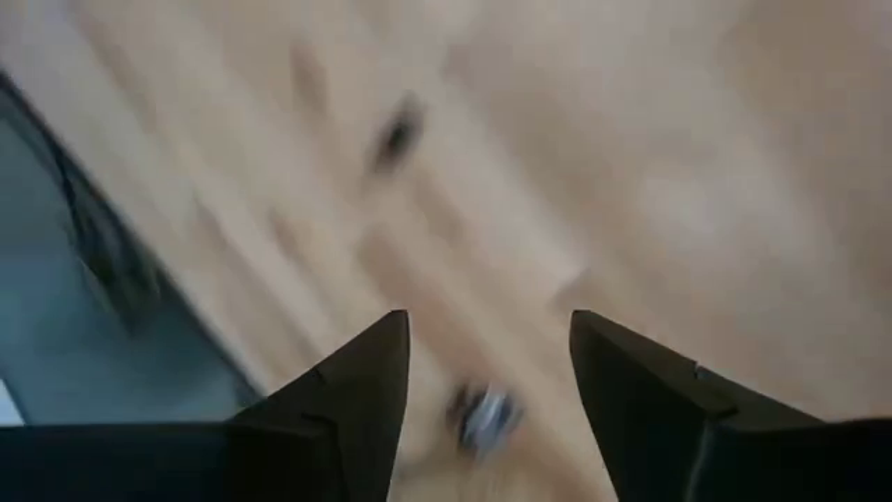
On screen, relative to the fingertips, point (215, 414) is lower.
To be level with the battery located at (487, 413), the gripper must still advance 164 millimeters.
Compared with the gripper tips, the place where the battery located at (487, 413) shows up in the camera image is lower.
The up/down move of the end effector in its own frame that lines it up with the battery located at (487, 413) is 164 millimeters down.
